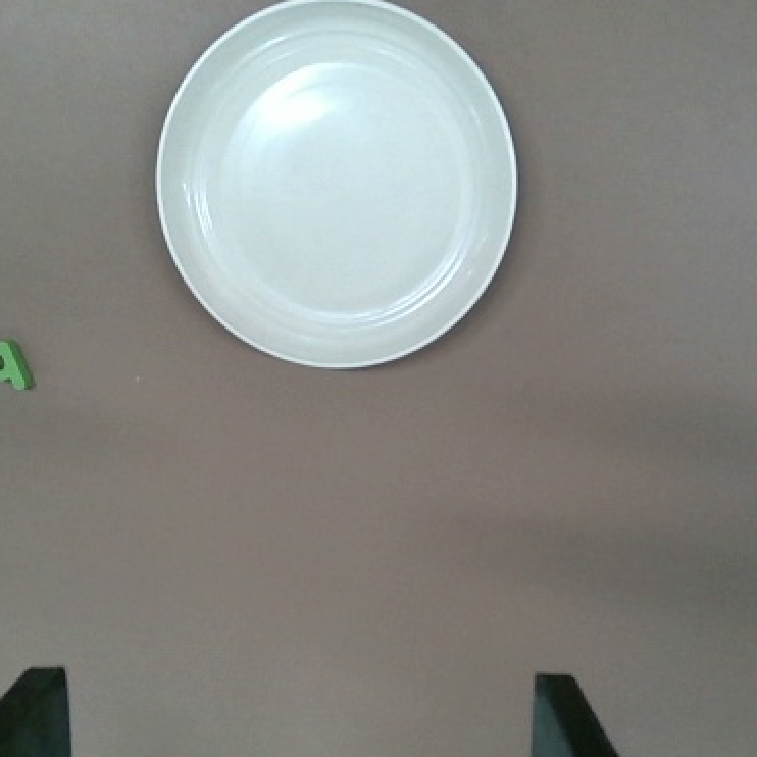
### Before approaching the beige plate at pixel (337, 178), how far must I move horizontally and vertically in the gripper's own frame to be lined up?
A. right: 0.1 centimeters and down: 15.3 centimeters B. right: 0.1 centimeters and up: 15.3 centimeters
B

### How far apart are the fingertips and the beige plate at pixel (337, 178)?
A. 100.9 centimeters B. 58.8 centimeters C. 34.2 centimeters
C

